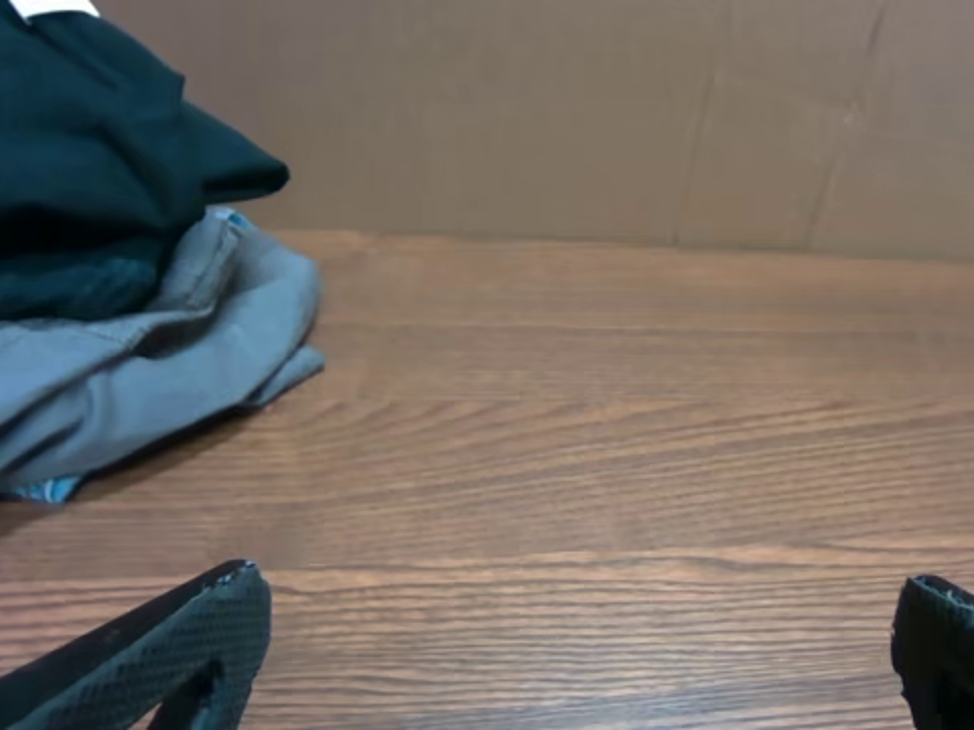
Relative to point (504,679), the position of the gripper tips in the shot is higher.
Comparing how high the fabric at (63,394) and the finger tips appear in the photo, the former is higher.
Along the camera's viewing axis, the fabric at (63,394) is 276 millimetres out.
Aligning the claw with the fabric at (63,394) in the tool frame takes 222 millimetres left and 60 millimetres down.
